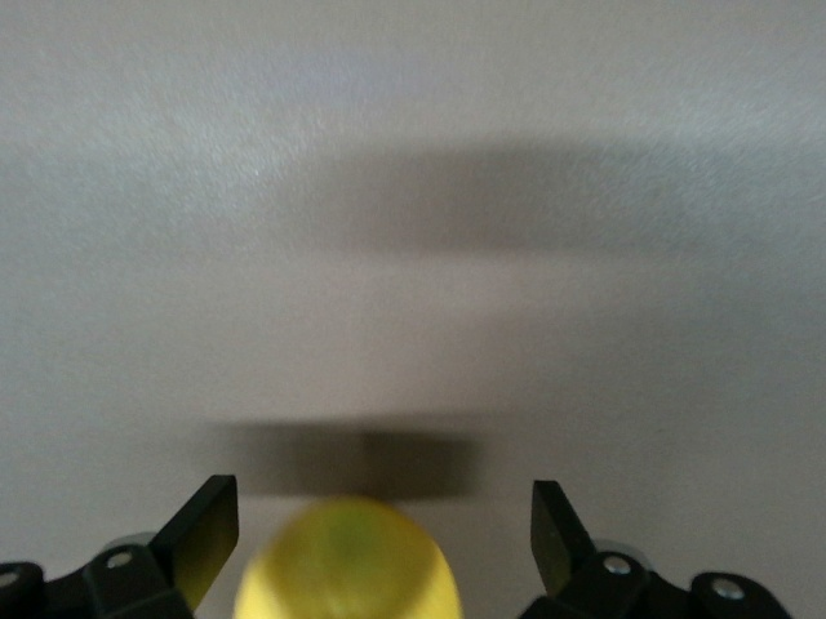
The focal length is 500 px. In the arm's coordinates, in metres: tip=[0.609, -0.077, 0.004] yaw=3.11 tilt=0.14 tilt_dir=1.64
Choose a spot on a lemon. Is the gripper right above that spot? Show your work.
Lemon: at (346, 569)
Where the gripper would land: (385, 504)
Offset right in the image ≈ -0.009 m
Offset up in the image ≈ 0.004 m
Image right, in the arm's axes = (cos(yaw), sin(yaw)) = (cos(3.11), sin(3.11)) = (-1.000, 0.032)
Image up, in the arm's axes = (-sin(yaw), cos(yaw)) = (-0.032, -1.000)
Move = offset right × image right + offset up × image up = -0.009 × (-1.000, 0.032) + 0.004 × (-0.032, -1.000) = (0.009, -0.004) m
Target = tip + move = (0.609, -0.077) + (0.009, -0.004) = (0.618, -0.081) m
Length of the move = √(0.009² + (-0.004)²) = 0.010 m
Lined up (within 0.02 m)? 0.010 < 0.02, so yes
